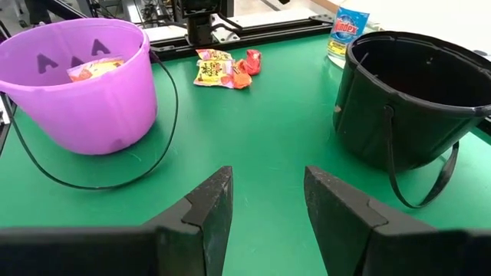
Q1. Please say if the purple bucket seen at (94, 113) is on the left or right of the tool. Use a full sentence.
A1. Relative to the end effector, the purple bucket seen at (94, 113) falls on the left.

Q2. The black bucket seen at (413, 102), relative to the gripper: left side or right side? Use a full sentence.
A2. In the photo, the black bucket seen at (413, 102) is found to the right of the gripper.

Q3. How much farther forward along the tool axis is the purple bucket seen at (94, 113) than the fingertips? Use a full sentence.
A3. Along the gripper's pointing direction, the purple bucket seen at (94, 113) lies ahead of the fingertips by 6.9 in.

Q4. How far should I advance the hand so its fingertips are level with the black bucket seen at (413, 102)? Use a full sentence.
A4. Along where the gripper points, the separation between its tips and the black bucket seen at (413, 102) is 5.7 in.

